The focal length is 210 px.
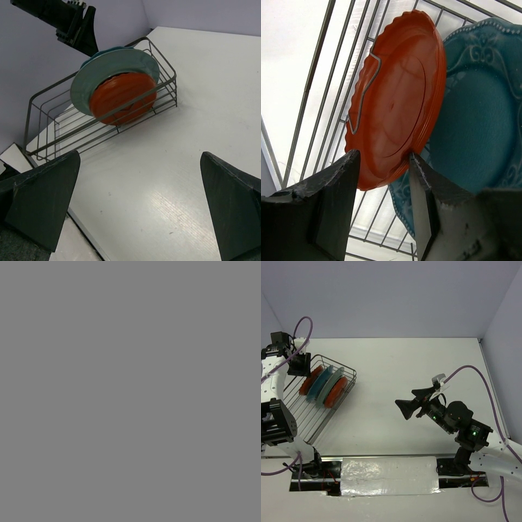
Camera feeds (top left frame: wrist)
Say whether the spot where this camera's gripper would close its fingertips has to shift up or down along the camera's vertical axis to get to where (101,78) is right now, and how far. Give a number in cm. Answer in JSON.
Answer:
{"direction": "up", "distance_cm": 12.7}

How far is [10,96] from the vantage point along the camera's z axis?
695mm

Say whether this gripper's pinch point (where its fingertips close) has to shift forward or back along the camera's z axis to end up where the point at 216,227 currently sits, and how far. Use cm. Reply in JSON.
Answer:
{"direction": "back", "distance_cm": 3.7}

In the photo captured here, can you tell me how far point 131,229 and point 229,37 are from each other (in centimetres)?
62.2

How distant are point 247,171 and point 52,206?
14.94 inches

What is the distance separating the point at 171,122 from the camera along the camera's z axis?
53.4 cm

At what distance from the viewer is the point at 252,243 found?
7.3 centimetres

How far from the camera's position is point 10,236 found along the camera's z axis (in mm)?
80

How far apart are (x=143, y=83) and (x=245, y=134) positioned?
245mm

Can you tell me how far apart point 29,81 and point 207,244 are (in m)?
0.681

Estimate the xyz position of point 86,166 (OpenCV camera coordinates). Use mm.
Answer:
(-114, 93, 562)

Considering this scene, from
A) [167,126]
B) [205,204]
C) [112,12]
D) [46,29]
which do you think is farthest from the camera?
[112,12]

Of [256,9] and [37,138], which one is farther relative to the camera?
[37,138]

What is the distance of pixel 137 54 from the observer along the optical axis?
0.446m

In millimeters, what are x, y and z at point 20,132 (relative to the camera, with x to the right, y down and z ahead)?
(-376, 7, 758)

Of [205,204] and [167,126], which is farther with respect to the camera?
[167,126]

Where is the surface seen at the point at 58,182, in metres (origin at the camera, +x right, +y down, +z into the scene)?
(-0.039, 0.028, 0.119)

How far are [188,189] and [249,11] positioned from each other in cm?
52.7

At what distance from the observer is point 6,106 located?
2.295 feet

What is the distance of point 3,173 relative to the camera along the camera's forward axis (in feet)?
1.448

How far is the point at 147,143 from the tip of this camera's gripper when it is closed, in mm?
379

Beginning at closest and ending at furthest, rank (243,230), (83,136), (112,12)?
1. (243,230)
2. (83,136)
3. (112,12)

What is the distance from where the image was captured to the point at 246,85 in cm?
50.9

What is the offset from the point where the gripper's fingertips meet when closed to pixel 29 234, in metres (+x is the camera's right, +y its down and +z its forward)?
(-0.048, 0.025, -0.058)

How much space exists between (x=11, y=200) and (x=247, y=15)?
0.721 meters

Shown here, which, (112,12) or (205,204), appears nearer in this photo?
(205,204)

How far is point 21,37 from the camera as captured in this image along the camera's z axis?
65.3cm
